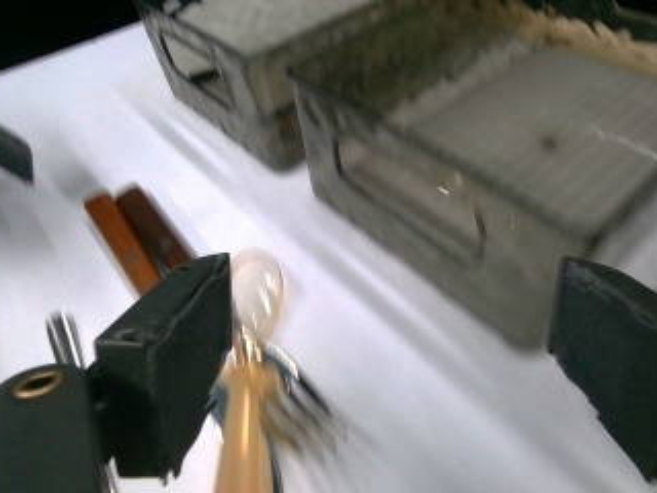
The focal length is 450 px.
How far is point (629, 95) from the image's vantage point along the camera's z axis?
289 millimetres

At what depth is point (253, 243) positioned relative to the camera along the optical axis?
242 mm

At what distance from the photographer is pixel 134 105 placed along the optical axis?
0.354 metres

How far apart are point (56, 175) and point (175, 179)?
0.087 m

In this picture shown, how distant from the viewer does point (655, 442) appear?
0.216ft

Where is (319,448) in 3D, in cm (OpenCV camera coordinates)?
(-0.3, 7.7, 16.9)

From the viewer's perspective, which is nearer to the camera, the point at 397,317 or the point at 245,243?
the point at 397,317

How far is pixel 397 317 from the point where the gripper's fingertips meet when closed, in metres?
0.094

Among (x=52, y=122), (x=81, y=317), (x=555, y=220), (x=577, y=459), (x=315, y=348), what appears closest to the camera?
(x=555, y=220)

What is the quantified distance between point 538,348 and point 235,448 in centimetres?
12.5

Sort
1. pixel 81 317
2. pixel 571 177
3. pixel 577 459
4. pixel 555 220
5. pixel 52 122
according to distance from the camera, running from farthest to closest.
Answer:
pixel 52 122 → pixel 571 177 → pixel 81 317 → pixel 577 459 → pixel 555 220

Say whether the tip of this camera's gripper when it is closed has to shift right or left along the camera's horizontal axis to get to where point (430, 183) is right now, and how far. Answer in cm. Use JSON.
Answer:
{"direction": "right", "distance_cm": 2.4}

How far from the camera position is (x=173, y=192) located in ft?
0.914

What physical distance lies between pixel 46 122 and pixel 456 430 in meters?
0.366

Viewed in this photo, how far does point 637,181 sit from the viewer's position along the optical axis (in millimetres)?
236

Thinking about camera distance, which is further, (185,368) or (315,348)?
(315,348)

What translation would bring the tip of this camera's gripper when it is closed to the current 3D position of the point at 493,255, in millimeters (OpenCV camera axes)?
(47, -3, 49)

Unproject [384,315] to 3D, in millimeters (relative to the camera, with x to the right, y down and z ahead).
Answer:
(26, 31, 203)

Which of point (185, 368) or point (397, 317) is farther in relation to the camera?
point (397, 317)

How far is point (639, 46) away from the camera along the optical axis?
11.95 inches

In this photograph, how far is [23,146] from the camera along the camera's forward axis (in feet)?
0.807

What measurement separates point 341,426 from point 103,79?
36.2 cm

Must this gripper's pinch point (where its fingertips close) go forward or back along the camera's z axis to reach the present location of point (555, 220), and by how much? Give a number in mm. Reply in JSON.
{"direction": "forward", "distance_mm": 19}

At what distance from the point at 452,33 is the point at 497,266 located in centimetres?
18.4

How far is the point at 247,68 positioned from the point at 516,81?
20.0 centimetres

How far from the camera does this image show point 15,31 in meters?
0.503

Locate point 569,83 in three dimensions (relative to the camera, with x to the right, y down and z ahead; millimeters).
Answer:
(170, -115, 306)
